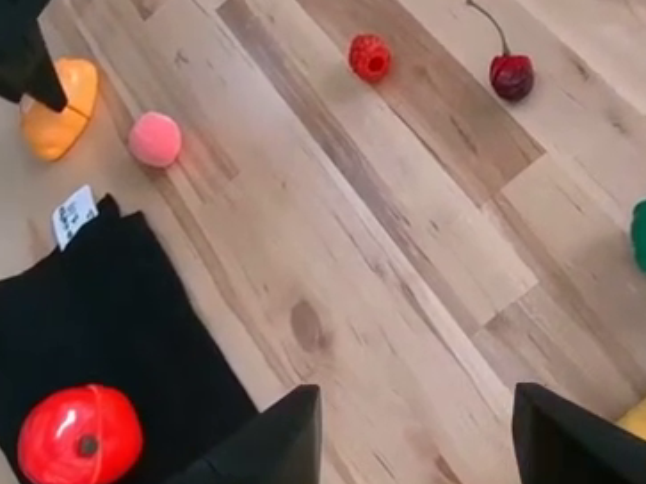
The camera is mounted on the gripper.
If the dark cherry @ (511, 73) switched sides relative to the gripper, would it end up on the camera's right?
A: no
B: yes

A

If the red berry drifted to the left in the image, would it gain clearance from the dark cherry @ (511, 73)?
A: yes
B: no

A

